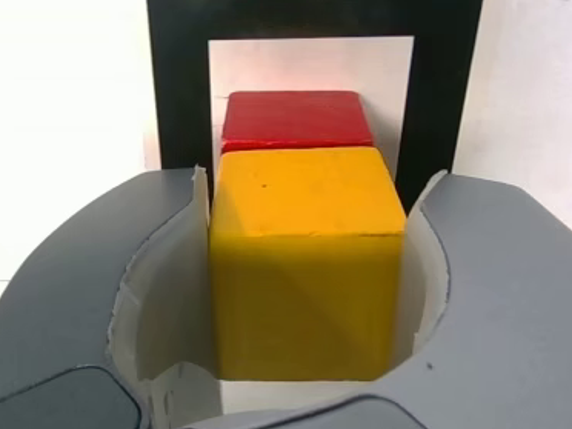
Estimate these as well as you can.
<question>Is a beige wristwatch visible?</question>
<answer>No.</answer>
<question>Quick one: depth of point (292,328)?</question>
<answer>121mm, roughly.</answer>
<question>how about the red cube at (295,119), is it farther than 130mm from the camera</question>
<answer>Yes.</answer>
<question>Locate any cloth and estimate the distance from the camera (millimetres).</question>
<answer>I can't find the cloth in this picture.</answer>
